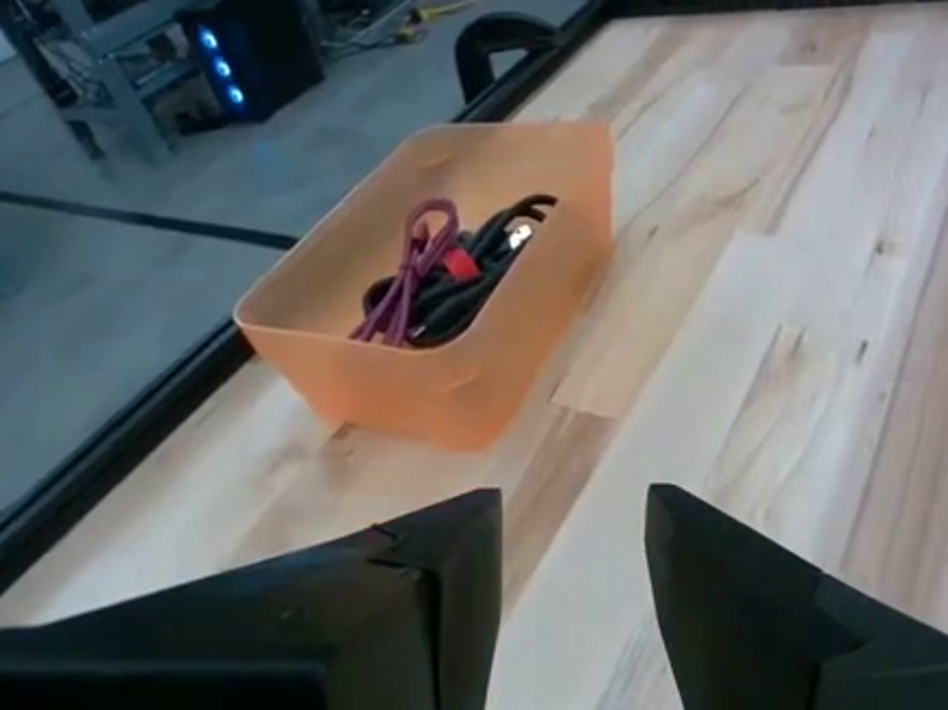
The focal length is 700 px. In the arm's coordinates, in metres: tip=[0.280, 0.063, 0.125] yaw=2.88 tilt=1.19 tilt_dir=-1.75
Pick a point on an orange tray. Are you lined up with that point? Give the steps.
Orange tray: at (440, 397)
Where the gripper would land if it went straight down: below the picture
Error right in the picture ≈ -0.060 m
Error up in the picture ≈ 0.152 m
Picture right, in the arm's axes = (cos(yaw), sin(yaw)) = (cos(2.88), sin(2.88)) = (-0.966, 0.259)
Picture up, in the arm's axes = (-sin(yaw), cos(yaw)) = (-0.259, -0.966)
Move = error right * picture right + error up * picture up = -0.060 * (-0.966, 0.259) + 0.152 * (-0.259, -0.966) = (0.019, -0.162) m
Target = tip + move = (0.280, 0.063) + (0.019, -0.162) = (0.299, -0.099) m
Length of the move = sqrt(0.019^2 + (-0.162)^2) = 0.163 m
Lined up (within 0.02 m)? 0.163 >= 0.02, so no
